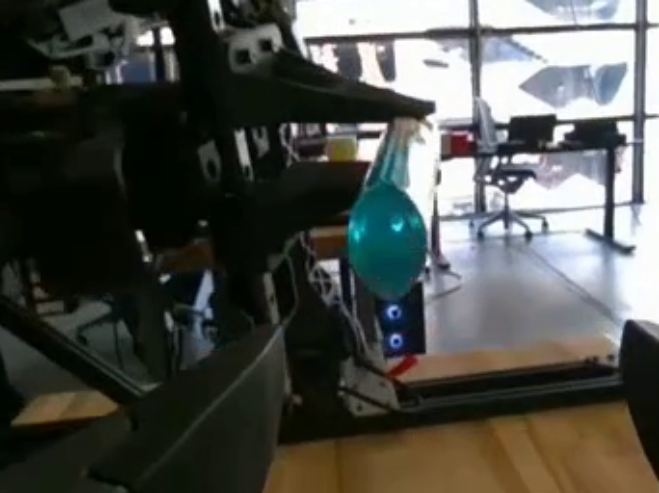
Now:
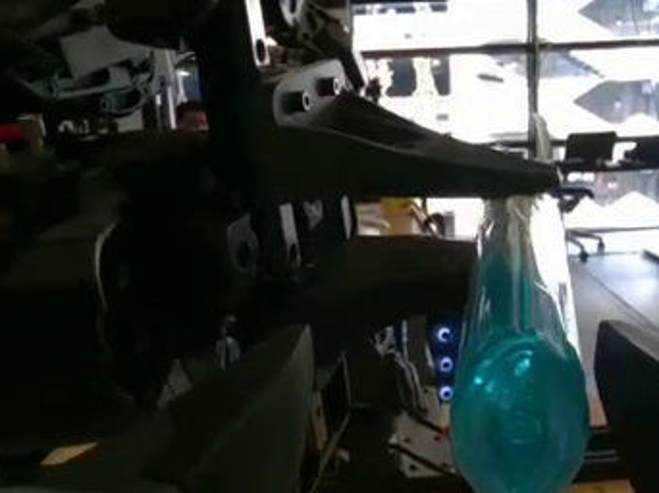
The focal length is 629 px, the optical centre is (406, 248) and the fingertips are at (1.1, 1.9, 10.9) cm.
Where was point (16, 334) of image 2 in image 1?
[65, 214]
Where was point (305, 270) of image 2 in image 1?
[256, 184]
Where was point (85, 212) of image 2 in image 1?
[103, 133]
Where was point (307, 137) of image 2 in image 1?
[253, 82]
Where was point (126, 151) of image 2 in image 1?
[122, 94]
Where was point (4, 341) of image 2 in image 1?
[57, 220]
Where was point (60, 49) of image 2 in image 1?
[59, 17]
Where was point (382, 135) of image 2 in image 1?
[308, 80]
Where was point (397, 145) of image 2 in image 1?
[319, 86]
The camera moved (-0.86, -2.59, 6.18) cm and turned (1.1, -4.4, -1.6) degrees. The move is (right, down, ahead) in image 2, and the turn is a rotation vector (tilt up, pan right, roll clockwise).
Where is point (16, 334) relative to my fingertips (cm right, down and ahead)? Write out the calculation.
In image 1: (65, 214)
Lens distortion: small
Without the rotation = (65, 214) rotated by (-1.1, 4.4, 1.6) degrees = (126, 219)
Parallax in y = 219 − 334 = -115 px
Pixels from centre = 219 − 248 = -29 px
Depth = (focal length × move down − pixels from centre × move ahead) / parallax = (629 × (-2.59) − (-29) × 6.18) / (-115) = (-1629.11 − (-179.22)) / (-115) = -1449.89 / (-115) = 12.6 cm
Right of the camera = (x − centre x) × depth / focal length = (16 − 406) × 12.6 / 629 = -7.8 cm
Down from the camera = (y − centre y) × depth / focal length = (334 − 248) × 12.6 / 629 = 1.7 cm
Offset = (right, down, depth) − fingertips = (-7.8, 1.7, 12.6) − (1.1, 1.9, 10.9) = (-8.9, -0.2, 1.7) cm
If I closed now, would that point be between the fingertips? no
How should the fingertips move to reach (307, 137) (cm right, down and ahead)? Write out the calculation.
In image 1: (253, 82)
Lens distortion: small
Without the rotation = (253, 82) rotated by (-1.1, 4.4, 1.6) degrees = (308, 94)
Parallax in y = 94 − 137 = -43 px
Pixels from centre = 94 − 248 = -154 px
Depth = (focal length × move down − pixels from centre × move ahead) / parallax = (629 × (-2.59) − (-154) × 6.18) / (-43) = (-1629.11 − (-951.72)) / (-43) = -677.39 / (-43) = 15.8 cm
Right of the camera = (x − centre x) × depth / focal length = (307 − 406) × 15.8 / 629 = -2.5 cm
Down from the camera = (y − centre y) × depth / focal length = (137 − 248) × 15.8 / 629 = -2.8 cm
Offset = (right, down, depth) − fingertips = (-2.5, -2.8, 15.8) − (1.1, 1.9, 10.9) = (-3.6, -4.7, 4.9) cm
If I closed now, would that point be between the fingertips? no
